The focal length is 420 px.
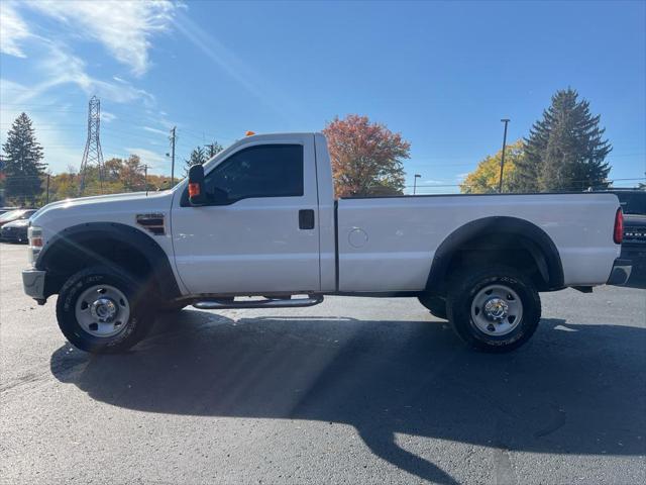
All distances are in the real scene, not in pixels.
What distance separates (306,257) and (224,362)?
4.28ft

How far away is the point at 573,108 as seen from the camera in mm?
56469

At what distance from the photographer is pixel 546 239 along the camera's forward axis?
414cm

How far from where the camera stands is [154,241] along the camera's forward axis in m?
4.15

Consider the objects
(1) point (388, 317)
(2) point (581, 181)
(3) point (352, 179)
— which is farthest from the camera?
(2) point (581, 181)

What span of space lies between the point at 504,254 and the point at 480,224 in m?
0.73

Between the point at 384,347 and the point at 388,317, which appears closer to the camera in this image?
the point at 384,347

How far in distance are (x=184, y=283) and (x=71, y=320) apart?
1152mm

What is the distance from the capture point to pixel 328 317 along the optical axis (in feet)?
18.9

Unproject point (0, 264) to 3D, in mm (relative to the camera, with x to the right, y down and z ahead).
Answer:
(-8503, 572, 11031)

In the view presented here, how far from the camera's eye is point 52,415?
10.2 feet

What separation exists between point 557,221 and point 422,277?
56.7 inches

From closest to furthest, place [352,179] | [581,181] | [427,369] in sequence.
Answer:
[427,369] → [352,179] → [581,181]

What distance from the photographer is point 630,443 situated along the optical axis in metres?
2.72

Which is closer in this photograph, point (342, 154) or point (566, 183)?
point (342, 154)

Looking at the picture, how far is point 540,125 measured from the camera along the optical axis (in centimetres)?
6222

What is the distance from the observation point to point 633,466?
2484 mm

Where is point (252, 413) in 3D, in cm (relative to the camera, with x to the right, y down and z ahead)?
(-52, 127, 312)

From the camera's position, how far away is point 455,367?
3.97m

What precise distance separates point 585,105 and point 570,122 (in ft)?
15.9

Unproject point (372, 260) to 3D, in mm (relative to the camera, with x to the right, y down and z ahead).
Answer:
(502, 178, 4207)

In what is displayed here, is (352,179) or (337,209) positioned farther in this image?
(352,179)

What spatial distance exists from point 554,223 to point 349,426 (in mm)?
2878
